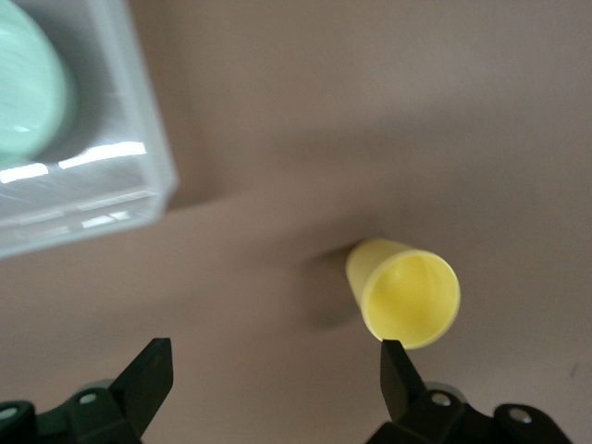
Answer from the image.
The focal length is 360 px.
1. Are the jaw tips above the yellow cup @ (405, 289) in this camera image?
no
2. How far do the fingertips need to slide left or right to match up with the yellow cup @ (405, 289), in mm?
right: 105 mm
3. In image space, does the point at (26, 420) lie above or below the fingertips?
below
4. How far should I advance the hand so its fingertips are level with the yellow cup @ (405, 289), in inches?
6.0 in
